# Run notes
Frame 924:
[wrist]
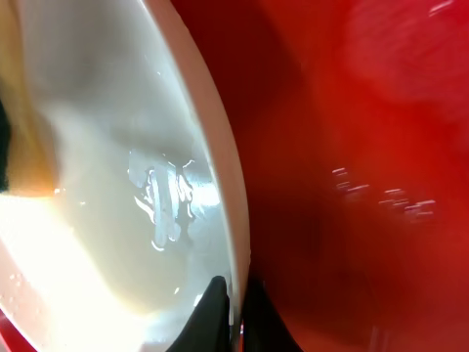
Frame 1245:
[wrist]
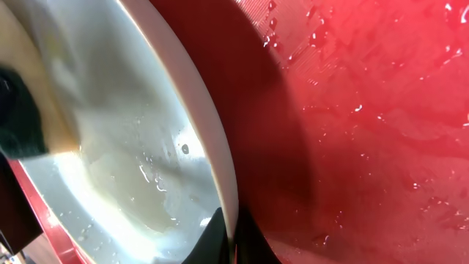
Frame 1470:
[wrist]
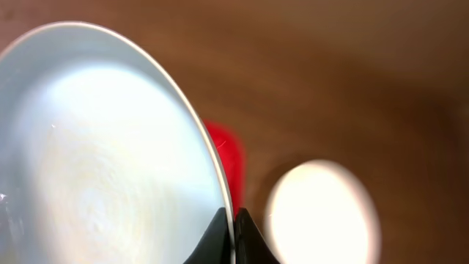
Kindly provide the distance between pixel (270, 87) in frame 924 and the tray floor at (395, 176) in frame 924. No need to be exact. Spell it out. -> thirty-four millimetres
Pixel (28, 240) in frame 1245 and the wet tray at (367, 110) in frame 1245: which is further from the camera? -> pixel (28, 240) in frame 1245
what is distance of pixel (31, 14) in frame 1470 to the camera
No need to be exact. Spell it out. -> two hundred ninety-nine millimetres
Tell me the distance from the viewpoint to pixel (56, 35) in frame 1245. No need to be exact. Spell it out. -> one hundred five millimetres
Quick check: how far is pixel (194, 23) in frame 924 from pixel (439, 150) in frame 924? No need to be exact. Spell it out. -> sixty-three millimetres
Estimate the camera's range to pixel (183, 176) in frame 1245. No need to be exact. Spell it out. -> ninety-six millimetres
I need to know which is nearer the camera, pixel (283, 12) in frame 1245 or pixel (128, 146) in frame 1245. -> pixel (283, 12) in frame 1245
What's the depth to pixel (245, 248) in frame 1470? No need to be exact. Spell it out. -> sixty-two millimetres
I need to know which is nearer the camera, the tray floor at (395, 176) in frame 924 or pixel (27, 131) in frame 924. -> the tray floor at (395, 176) in frame 924
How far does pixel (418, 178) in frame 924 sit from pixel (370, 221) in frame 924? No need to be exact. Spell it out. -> fourteen millimetres
